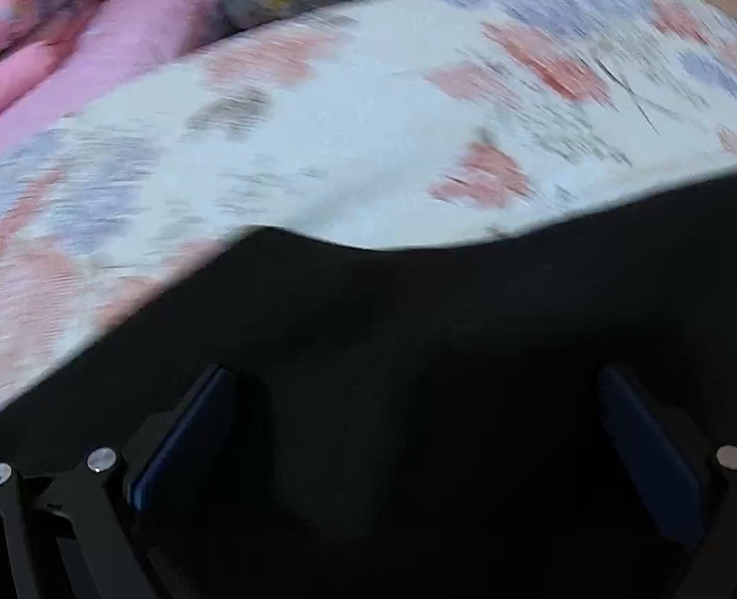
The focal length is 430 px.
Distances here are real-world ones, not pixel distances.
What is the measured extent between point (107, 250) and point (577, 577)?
0.760 feet

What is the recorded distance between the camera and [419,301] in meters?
0.124

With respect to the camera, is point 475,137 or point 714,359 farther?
point 475,137

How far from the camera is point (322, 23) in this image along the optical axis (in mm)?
276

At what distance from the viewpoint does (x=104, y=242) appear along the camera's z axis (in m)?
0.193

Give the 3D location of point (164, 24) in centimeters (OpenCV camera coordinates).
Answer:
(-44.9, -54.9, 69.2)

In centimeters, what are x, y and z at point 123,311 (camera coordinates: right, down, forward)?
(-10.9, 0.8, 16.9)

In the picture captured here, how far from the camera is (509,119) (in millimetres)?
189

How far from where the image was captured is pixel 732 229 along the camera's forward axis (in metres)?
0.112

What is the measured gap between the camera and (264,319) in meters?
0.126

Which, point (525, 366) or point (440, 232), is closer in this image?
point (525, 366)

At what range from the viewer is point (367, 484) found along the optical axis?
105mm

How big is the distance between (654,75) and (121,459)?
12.18 inches

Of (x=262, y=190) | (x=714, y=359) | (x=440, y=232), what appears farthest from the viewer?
(x=262, y=190)

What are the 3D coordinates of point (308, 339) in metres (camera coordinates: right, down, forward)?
(-0.017, 0.012, 0.123)

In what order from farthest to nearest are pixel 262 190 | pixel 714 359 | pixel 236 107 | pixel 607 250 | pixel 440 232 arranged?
1. pixel 236 107
2. pixel 262 190
3. pixel 440 232
4. pixel 607 250
5. pixel 714 359

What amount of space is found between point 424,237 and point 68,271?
184 millimetres

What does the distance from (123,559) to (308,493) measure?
6.1 centimetres

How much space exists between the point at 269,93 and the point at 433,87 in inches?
3.90

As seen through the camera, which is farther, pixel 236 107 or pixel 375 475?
pixel 236 107

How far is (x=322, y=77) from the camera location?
9.18 inches

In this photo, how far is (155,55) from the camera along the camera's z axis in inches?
24.52

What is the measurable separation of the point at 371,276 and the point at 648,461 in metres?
0.092
